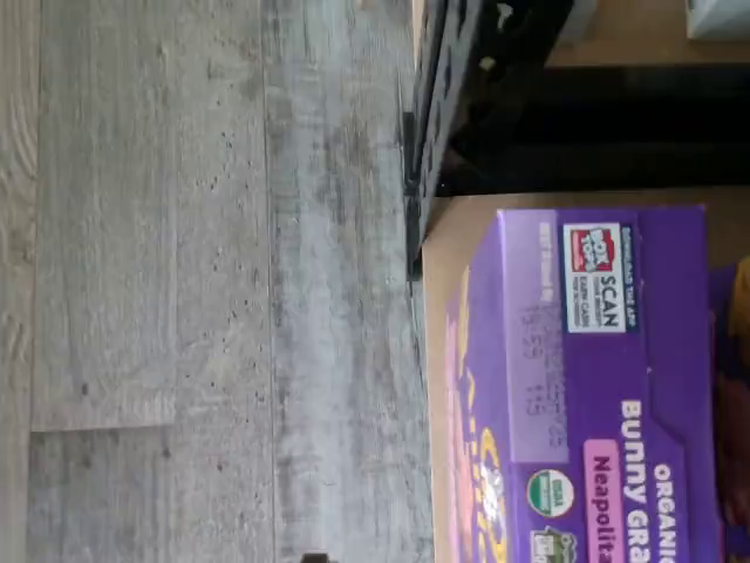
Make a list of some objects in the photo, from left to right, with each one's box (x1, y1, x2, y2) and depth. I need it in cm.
black metal shelf: [402, 0, 750, 277]; 28.7 cm
purple cracker box: [445, 208, 723, 563]; 15.6 cm

